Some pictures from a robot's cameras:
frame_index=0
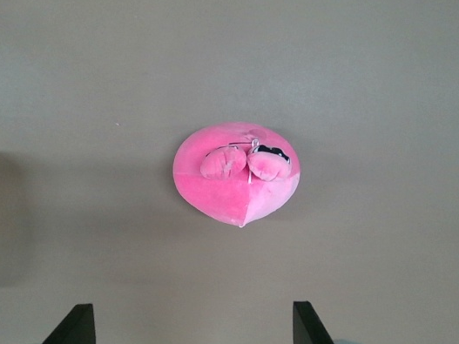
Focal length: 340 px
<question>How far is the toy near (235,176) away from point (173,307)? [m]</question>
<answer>0.337</answer>
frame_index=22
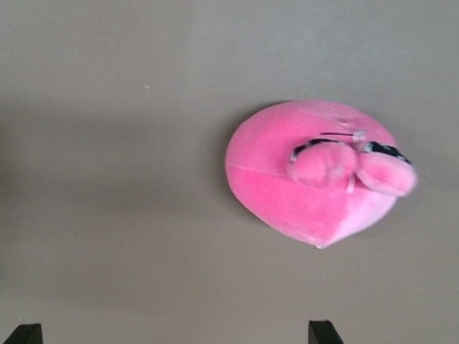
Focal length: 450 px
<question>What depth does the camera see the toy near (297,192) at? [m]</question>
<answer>0.432</answer>
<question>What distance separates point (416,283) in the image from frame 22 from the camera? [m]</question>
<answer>0.604</answer>
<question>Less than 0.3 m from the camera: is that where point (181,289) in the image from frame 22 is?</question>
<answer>No</answer>
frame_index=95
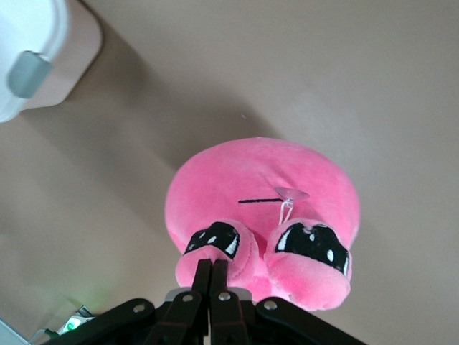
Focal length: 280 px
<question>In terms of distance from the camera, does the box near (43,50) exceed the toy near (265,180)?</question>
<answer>Yes</answer>
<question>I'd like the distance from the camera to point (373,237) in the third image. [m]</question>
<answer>0.534</answer>
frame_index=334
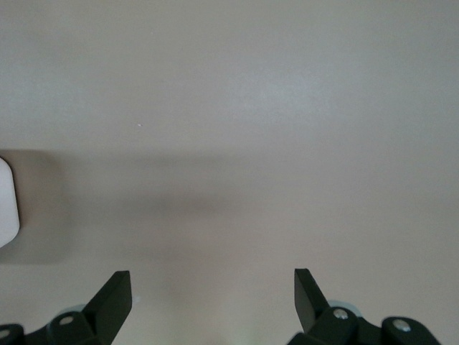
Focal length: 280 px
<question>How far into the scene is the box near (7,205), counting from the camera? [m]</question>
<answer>0.553</answer>
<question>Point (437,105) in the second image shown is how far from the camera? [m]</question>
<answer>0.555</answer>
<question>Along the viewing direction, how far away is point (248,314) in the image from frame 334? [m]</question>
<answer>0.633</answer>
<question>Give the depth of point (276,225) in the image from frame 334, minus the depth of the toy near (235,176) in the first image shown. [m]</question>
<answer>0.168</answer>
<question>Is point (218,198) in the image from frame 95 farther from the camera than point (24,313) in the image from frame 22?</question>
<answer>No</answer>
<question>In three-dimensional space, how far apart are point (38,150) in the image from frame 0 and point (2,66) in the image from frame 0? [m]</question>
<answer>0.151</answer>
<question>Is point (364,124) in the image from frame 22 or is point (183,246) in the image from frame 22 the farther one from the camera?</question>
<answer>point (183,246) in the image from frame 22</answer>
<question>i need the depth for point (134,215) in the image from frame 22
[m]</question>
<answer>0.576</answer>
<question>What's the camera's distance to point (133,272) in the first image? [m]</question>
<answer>0.609</answer>
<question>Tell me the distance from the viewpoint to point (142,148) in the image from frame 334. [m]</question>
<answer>0.567</answer>
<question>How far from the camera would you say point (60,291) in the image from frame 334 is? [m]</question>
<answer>0.634</answer>
